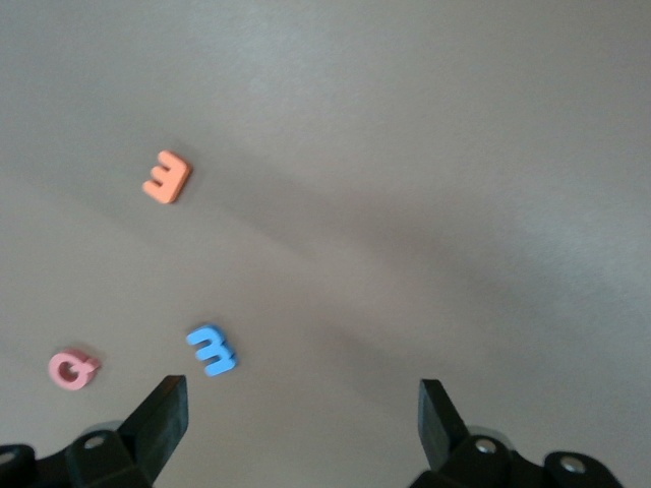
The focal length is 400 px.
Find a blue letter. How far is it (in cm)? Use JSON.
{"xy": [212, 350], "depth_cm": 28.8}
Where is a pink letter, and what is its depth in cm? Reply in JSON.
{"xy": [71, 369], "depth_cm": 31.4}
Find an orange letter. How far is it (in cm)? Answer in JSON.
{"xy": [166, 176], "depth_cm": 26.0}
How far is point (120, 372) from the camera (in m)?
0.31
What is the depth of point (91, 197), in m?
0.28
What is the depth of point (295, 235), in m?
0.27
